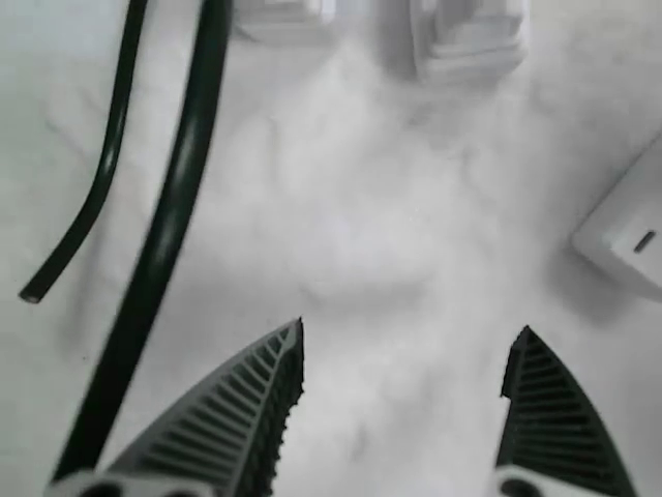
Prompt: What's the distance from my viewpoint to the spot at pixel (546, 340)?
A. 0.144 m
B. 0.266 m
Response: A.

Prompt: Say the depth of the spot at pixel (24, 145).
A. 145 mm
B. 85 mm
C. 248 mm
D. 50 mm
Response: A.

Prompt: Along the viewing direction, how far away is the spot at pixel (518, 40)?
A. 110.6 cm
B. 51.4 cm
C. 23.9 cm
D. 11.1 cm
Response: D.

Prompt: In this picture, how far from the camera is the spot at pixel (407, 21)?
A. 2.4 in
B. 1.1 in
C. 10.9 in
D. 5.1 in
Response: D.

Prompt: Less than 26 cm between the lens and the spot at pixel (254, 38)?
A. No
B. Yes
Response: B.

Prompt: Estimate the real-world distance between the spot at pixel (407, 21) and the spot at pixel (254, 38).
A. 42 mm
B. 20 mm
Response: A.

